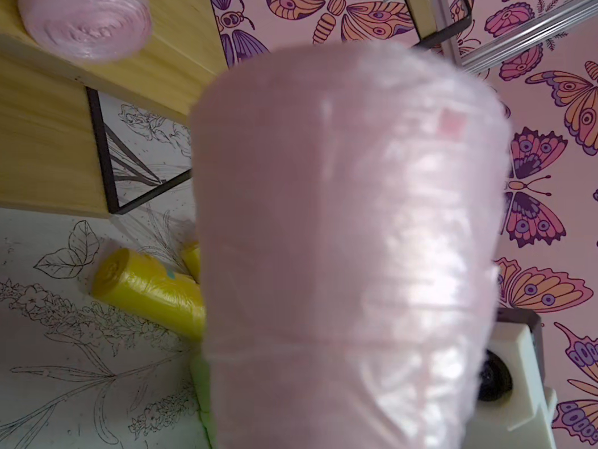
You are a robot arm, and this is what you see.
Can you estimate how far the point at (108, 200) is from the point at (97, 310)? In millimetres, please.
102
Can you estimate how far the point at (167, 57) is from the point at (96, 319)? In millimetres, please.
227
Can you estimate how far the point at (498, 27) is from the point at (156, 300)? In millimetres, please.
845
Tell me the distance from the camera to the point at (498, 27). In millimetres, please.
794
Camera distance of the point at (96, 319)? In millimetres, please.
362
Quick one: the point at (97, 310) nearer the lens than the point at (167, 57)? Write 1 for yes and 0 for no.
0
Can you tell how far the point at (108, 200) is from the camera? In millimetres, please.
400
